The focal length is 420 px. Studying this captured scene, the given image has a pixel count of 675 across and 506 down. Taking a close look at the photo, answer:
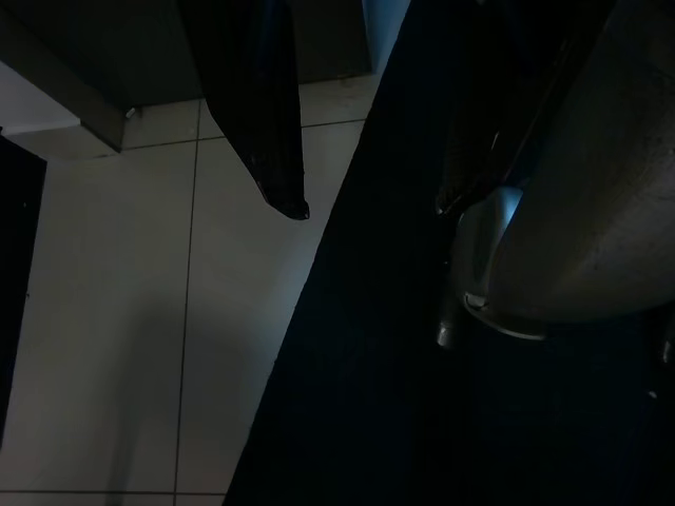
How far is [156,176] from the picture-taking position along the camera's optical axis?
82.4 centimetres

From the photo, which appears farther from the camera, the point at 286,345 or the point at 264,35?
the point at 286,345

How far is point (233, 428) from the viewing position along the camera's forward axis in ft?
2.165

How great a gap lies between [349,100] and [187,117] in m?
0.336

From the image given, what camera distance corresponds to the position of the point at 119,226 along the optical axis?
0.810 m

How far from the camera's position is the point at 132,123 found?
87.2 cm

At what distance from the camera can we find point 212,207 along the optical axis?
2.562ft

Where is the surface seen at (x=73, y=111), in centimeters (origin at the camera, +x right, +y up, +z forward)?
(-48.4, 27.0, 74.7)

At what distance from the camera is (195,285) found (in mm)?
748

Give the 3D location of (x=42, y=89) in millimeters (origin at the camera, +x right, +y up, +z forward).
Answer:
(-503, 290, 695)

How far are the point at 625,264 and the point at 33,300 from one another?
970 mm

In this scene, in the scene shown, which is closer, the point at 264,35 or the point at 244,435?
the point at 264,35

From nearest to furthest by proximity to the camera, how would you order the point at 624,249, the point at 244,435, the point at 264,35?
1. the point at 264,35
2. the point at 624,249
3. the point at 244,435

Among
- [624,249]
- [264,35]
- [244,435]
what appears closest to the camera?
[264,35]

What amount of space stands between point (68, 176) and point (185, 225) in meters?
0.316

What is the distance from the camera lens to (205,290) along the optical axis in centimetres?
74.1

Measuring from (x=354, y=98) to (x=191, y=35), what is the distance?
789mm

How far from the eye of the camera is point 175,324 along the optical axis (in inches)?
28.98

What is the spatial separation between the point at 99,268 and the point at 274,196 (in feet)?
2.741

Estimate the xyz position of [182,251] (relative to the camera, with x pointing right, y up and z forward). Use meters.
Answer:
(-0.290, 0.016, 0.769)

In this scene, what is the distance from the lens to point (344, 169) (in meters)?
0.753

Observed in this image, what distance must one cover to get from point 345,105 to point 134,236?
479 mm
